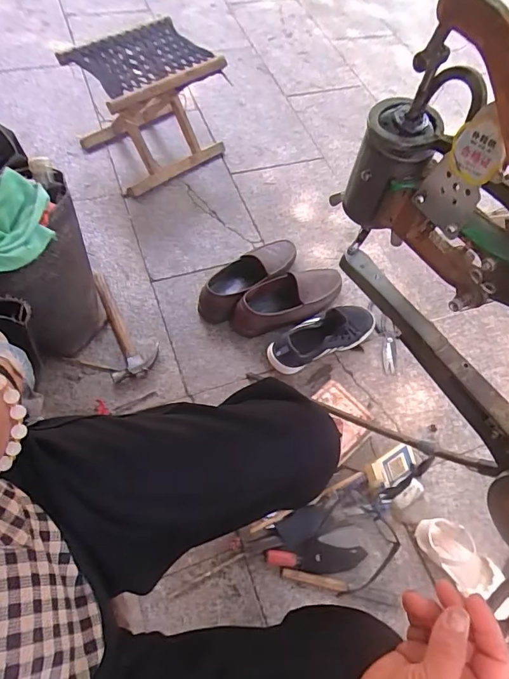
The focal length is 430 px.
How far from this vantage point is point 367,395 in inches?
36.07

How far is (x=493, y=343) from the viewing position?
3.318 feet

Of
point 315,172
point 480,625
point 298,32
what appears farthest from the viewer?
point 298,32

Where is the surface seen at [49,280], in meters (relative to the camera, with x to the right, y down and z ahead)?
(-0.372, -0.106, 0.786)

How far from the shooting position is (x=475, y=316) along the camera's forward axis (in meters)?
1.039

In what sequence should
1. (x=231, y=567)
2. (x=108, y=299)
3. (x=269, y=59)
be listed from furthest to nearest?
(x=269, y=59) > (x=108, y=299) > (x=231, y=567)

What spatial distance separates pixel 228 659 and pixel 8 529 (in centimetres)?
21.0

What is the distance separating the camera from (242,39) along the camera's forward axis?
2070 millimetres

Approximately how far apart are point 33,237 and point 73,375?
28.9 centimetres

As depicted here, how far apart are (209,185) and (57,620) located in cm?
115.9

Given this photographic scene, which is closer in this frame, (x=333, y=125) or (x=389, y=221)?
(x=389, y=221)

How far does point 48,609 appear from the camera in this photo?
0.313 m

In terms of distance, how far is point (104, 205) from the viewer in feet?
3.857

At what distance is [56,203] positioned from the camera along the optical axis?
2.716 ft

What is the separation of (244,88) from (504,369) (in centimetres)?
145.7

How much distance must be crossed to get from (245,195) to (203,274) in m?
0.343

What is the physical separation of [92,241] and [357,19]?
6.215ft

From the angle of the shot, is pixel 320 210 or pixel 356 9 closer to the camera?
pixel 320 210

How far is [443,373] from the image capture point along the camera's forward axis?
0.432 m

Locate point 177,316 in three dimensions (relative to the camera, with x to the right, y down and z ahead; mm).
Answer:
(-177, -53, 995)

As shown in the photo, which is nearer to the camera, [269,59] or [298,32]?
[269,59]

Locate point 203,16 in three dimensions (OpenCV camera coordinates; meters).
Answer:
(-0.281, -1.780, 2.390)

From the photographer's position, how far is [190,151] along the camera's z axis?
4.579 ft
